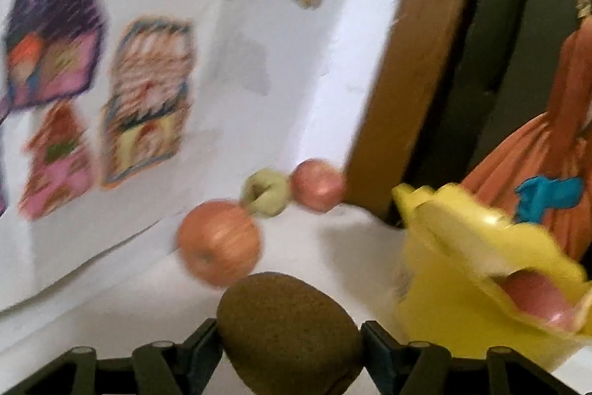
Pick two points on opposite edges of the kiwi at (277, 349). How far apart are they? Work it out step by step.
Actual size ≈ 4.5 cm
Edge pixels: (244, 383), (330, 297)
Size in pixels = √((330 - 244)² + (383 - 297)²) = 122 px
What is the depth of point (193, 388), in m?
0.104
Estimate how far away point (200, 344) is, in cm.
11.6
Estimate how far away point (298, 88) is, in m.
0.418
